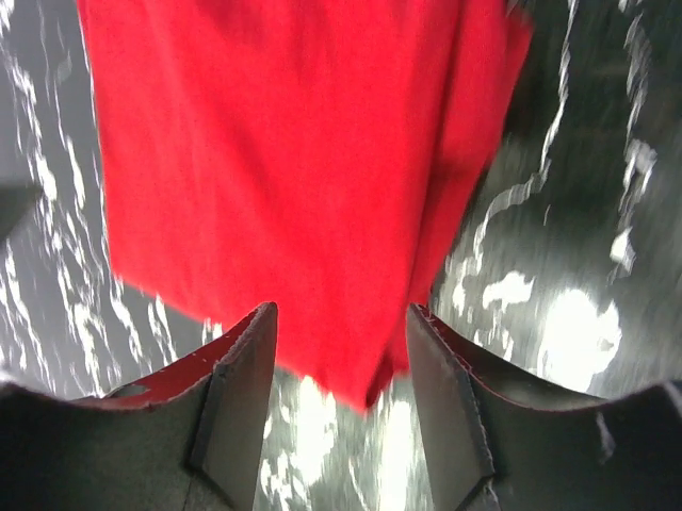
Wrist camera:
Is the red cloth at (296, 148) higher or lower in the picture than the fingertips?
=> higher
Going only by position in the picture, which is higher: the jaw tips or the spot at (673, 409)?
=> the jaw tips
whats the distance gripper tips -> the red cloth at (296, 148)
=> 85 mm
